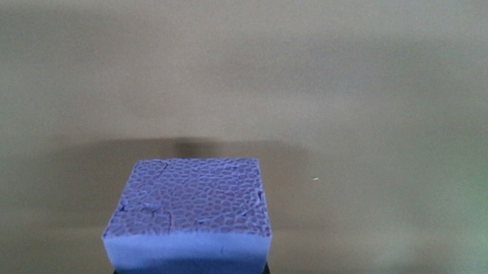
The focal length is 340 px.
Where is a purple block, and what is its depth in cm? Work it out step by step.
Position in the image: (187, 235)
Endpoints: (107, 253), (267, 251)
Span in pixels = √((267 − 107)² + (253 − 251)²) = 160 px
Real span ≈ 5.9 cm
Distance from the camera = focal length × real span / span in pixels = 340 × 5.9 / 160 = 12.5 cm
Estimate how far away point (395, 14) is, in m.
0.193
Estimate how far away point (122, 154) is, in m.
0.226
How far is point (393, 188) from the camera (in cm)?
25.9
